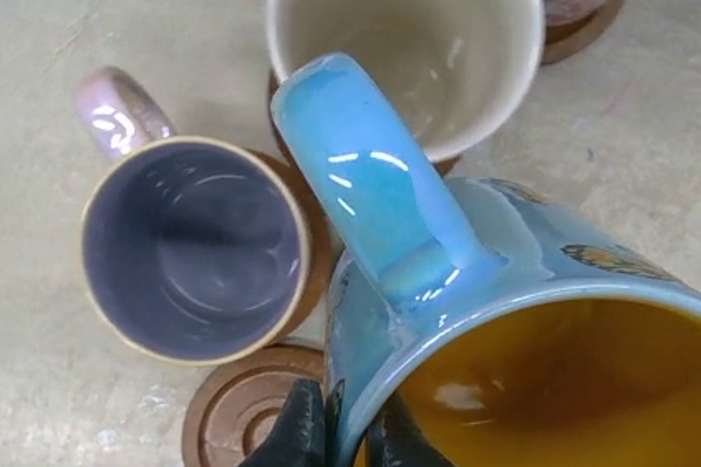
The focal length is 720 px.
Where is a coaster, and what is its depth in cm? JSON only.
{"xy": [237, 401], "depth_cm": 39.7}
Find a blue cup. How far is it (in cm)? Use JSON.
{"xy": [609, 401], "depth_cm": 17.6}
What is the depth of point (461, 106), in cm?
31.2
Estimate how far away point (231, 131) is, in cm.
38.4
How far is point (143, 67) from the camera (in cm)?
37.8
